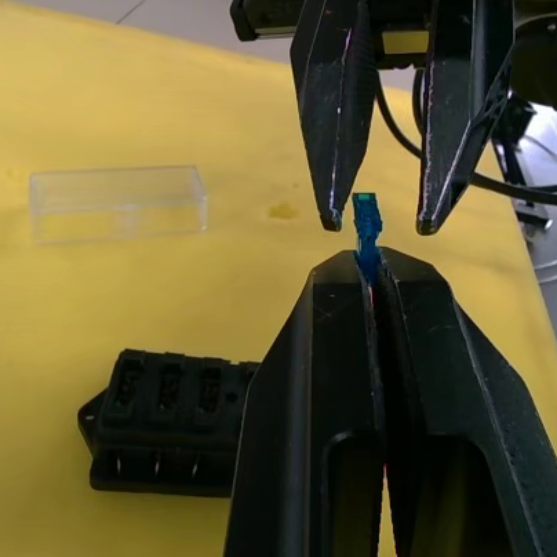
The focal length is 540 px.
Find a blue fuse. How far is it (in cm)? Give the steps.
Position in the image: (366, 222)
Endpoints: (366, 193), (372, 283)
Size in the image = √((372 - 366)² + (283 - 193)²) = 90 px
True size ≈ 1.5 cm
Distance = focal length · true size / size in the image = 540 · 1.5 / 90 = 9.0 cm
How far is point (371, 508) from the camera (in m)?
0.060
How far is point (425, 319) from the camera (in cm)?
7.0
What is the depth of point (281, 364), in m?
0.066
